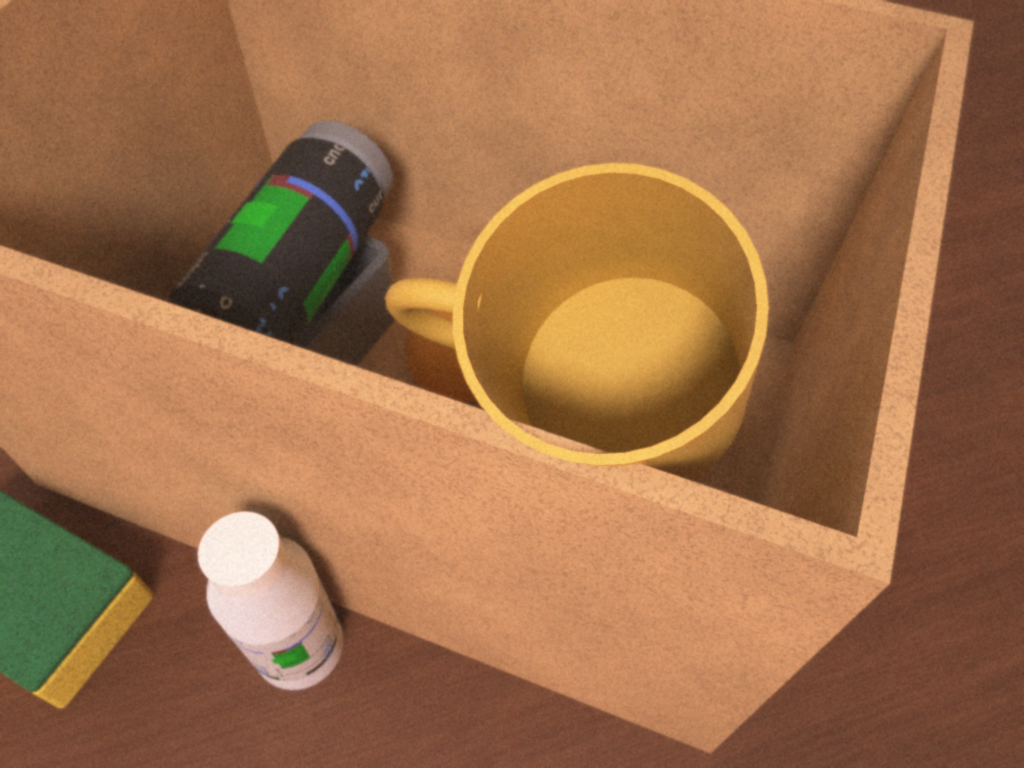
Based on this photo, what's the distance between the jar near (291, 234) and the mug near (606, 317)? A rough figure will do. around 174mm
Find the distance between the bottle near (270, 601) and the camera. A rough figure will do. around 339mm
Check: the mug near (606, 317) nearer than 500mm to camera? yes
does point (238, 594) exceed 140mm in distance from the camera yes
